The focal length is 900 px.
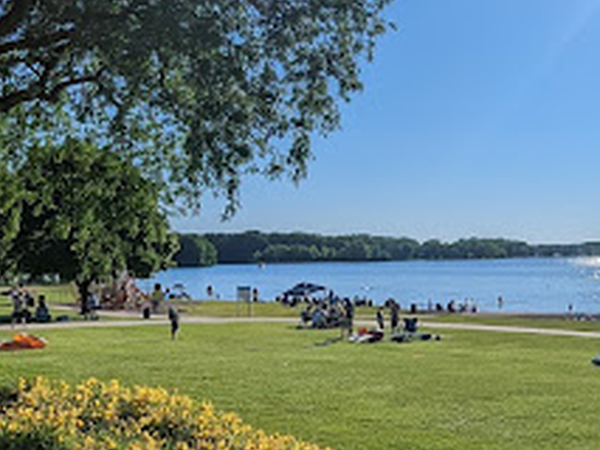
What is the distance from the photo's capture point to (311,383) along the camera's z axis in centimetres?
1668

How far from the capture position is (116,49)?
51.4 ft

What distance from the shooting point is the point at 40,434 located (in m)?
8.36

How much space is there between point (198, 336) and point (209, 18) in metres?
15.0

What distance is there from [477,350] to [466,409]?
1179 centimetres

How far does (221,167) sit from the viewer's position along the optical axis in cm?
1724

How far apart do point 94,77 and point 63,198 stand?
5309mm

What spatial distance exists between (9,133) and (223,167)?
24.8 feet

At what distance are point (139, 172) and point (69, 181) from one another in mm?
1893

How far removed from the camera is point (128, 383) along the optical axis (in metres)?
15.6

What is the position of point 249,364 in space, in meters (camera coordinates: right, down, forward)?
(-1.08, 3.12, 20.13)

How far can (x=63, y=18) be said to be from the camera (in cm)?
1657

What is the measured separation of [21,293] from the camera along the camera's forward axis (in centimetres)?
4005

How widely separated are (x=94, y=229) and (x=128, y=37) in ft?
26.5

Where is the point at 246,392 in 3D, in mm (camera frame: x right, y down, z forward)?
(-865, 2838, 15260)

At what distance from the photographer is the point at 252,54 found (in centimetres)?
1687

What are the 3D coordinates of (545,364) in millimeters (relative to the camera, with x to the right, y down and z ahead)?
(5903, 3345, 21098)

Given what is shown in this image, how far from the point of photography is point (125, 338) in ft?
89.1
